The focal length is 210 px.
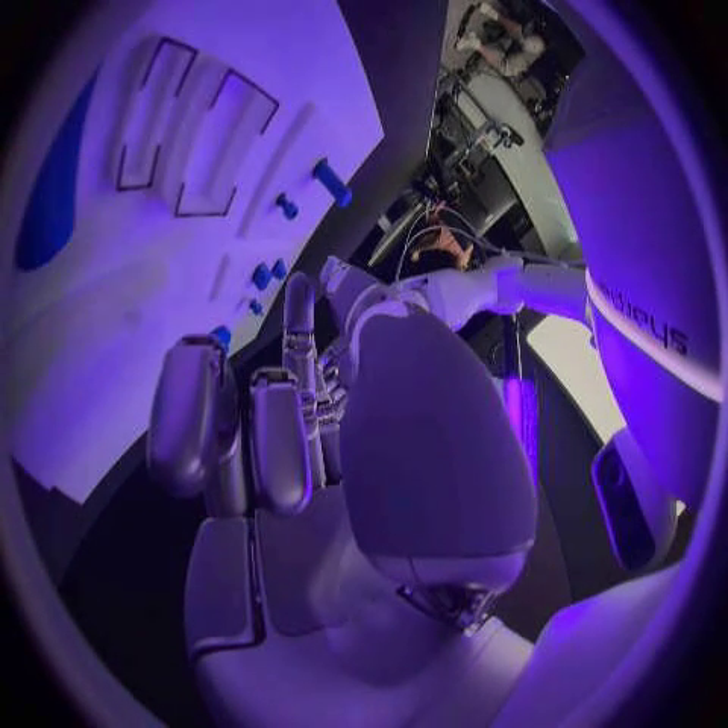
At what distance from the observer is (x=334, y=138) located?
0.153m

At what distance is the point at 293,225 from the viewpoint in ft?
0.724

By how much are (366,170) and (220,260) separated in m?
0.245

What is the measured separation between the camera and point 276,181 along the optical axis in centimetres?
13.9

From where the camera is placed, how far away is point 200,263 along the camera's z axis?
0.133 meters

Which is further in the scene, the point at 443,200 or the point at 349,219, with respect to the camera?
the point at 443,200

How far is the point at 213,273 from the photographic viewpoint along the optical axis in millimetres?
156

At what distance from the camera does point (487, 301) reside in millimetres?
410

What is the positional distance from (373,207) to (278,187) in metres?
0.376

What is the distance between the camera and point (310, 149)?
140mm

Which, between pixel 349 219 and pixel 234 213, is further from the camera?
pixel 349 219

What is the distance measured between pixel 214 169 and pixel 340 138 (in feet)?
0.469

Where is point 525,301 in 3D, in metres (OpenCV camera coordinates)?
(0.402, -0.120, 0.385)

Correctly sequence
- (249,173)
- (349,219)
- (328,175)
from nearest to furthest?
(249,173) < (328,175) < (349,219)

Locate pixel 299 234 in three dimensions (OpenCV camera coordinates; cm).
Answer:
(-8.2, -14.3, 25.4)

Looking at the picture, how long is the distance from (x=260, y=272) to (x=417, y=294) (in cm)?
26.2

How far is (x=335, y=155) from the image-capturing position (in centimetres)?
17.7

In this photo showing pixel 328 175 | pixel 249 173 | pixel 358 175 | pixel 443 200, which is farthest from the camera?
pixel 443 200

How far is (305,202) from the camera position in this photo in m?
0.204

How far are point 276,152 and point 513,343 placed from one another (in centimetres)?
69.4

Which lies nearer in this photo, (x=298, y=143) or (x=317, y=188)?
(x=298, y=143)

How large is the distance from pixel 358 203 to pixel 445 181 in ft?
1.068

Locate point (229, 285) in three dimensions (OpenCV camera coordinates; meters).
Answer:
(-0.144, -0.069, 0.195)
